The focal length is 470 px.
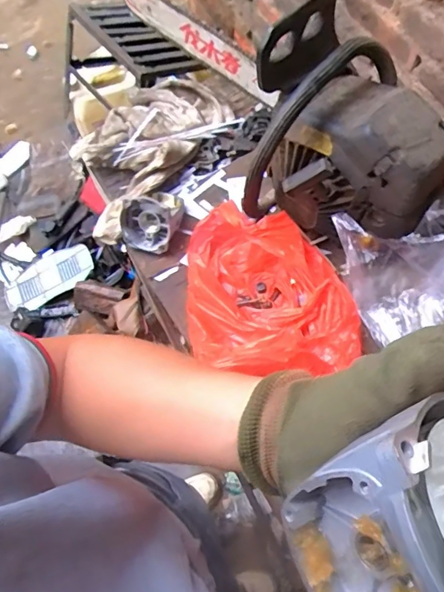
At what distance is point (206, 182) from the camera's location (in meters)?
0.832

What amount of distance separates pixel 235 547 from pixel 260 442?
3.978ft

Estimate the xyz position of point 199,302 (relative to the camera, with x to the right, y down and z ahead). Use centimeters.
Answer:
(-3.3, 1.0, 68.6)

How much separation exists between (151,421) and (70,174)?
1.779 metres

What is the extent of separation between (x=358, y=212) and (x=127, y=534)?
19.72 inches

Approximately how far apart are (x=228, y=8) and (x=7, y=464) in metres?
1.479

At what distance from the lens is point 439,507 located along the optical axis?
146 millimetres

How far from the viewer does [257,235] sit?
689 millimetres

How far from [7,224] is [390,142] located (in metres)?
1.673

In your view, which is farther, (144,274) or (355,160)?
(144,274)

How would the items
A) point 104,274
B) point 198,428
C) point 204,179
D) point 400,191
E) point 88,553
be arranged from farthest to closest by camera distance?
point 104,274 → point 204,179 → point 400,191 → point 88,553 → point 198,428

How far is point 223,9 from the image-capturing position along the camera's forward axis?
144.4 centimetres

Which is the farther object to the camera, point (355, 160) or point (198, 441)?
point (355, 160)

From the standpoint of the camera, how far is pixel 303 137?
0.664 meters

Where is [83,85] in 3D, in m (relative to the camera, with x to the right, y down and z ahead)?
(-0.488, -0.743, 1.662)

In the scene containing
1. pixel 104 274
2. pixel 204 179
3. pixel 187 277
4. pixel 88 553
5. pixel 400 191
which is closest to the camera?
pixel 88 553

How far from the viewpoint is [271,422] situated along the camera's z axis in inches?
9.92

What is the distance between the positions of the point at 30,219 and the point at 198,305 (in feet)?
4.603

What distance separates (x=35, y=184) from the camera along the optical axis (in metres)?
1.916

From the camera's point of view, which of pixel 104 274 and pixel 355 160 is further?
pixel 104 274

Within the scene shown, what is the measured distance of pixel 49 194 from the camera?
1.887 metres

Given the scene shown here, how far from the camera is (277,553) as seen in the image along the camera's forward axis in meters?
1.234

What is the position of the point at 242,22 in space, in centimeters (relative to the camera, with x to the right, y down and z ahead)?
(6.2, -81.4, 139.1)
